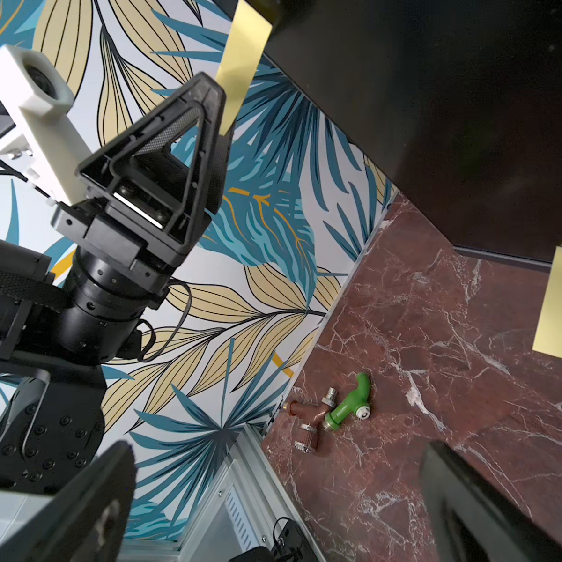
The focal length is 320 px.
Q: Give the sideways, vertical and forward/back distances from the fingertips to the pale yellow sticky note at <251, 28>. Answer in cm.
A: left by 1.4cm, up by 12.2cm, forward by 13.4cm
